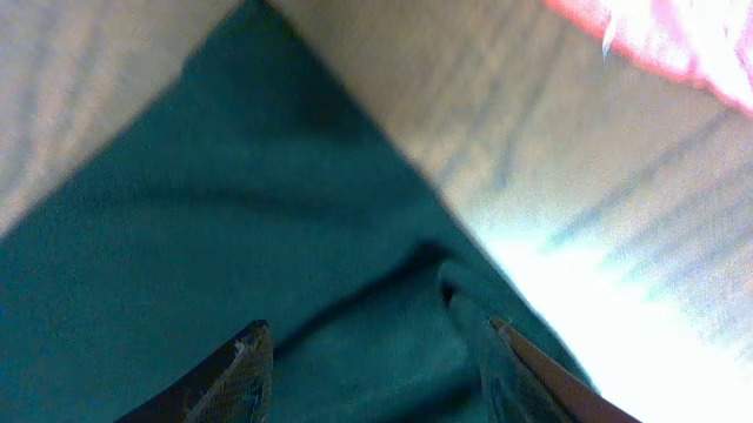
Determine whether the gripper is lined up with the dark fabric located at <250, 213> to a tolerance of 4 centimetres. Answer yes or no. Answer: No
